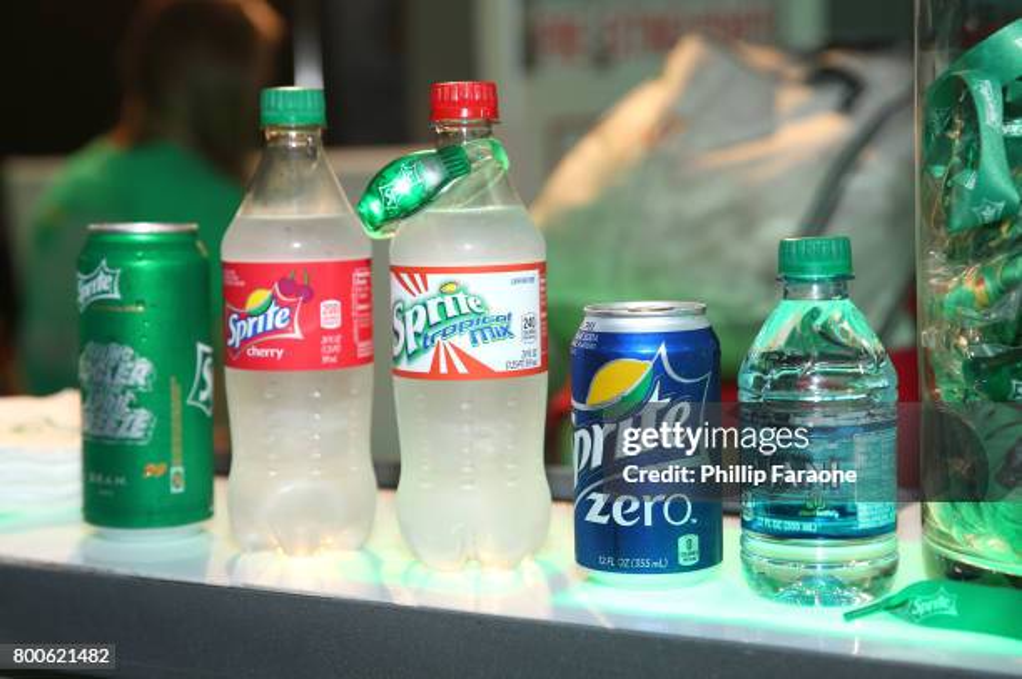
From the image, the width of the sprite tropical mix bottle at (466, 339) is estimated at 7.1 cm.
From the viewpoint of this photo, the green sprite can at (146, 376) is 103.6 cm away.
The estimated width of the green sprite can at (146, 376) is 6.6 cm.
The true width of the blue sprite zero can at (645, 442) is 5.8 cm.
Taking its longest dimension, the green sprite can at (146, 376) measures about 15.2 cm.
Tip to tip, the sprite tropical mix bottle at (466, 339) measures about 22.7 cm.
